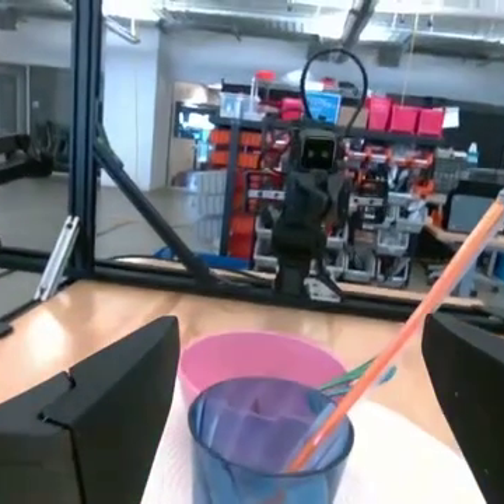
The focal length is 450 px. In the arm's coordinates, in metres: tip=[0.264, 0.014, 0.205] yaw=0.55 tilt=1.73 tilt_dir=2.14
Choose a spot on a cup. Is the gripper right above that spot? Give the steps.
Cup: pixel (255, 415)
Where the gripper would land: below the picture
Gap right in the picture ≈ 0.001 m
Gap up in the picture ≈ 0.154 m
Picture right, in the arm's axes = (cos(yaw), sin(yaw)) = (cos(0.55), sin(0.55)) = (0.853, 0.523)
Picture up, in the arm's axes = (-sin(yaw), cos(yaw)) = (-0.523, 0.853)
Move = gap right · picture right + gap up · picture up = 0.001 · (0.853, 0.523) + 0.154 · (-0.523, 0.853) = (-0.080, 0.132) m
Target = tip + move = (0.264, 0.014) + (-0.080, 0.132) = (0.184, 0.146) m
Distance to move = √((-0.080)² + 0.132²) = 0.154 m
Lined up (within 0.02 m)? 0.154 ≥ 0.02, so no
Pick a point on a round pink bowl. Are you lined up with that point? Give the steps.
Round pink bowl: pixel (227, 356)
Where the gripper would land: below the picture
Gap right in the picture ≈ -0.024 m
Gap up in the picture ≈ 0.313 m
Picture right, in the arm's axes = (cos(yaw), sin(yaw)) = (cos(0.55), sin(0.55)) = (0.853, 0.523)
Picture up, in the arm's axes = (-sin(yaw), cos(yaw)) = (-0.523, 0.853)
Move = gap right · picture right + gap up · picture up = -0.024 · (0.853, 0.523) + 0.313 · (-0.523, 0.853) = (-0.184, 0.254) m
Target = tip + move = (0.264, 0.014) + (-0.184, 0.254) = (0.080, 0.268) m
Distance to move = √((-0.184)² + 0.254²) = 0.314 m
Lined up (within 0.02 m)? 0.314 ≥ 0.02, so no
